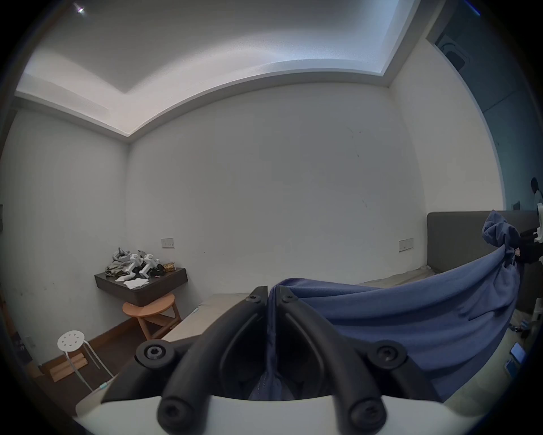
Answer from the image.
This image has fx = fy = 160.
Report the depth value at the surface at <266, 191>. Write numbers in words.

One hundred twenty-three centimetres

If you stretched a string from the surface at <266, 191> straight to the surface at <183, 306>, how long would it be? Write numbers in words.

One hundred forty-six centimetres

What's the camera depth reading for the surface at <223, 120>? Write numbers in words.

One hundred twenty-eight centimetres

Depth reading at the surface at <204, 106>? Write numbers in words.

One hundred thirty-two centimetres

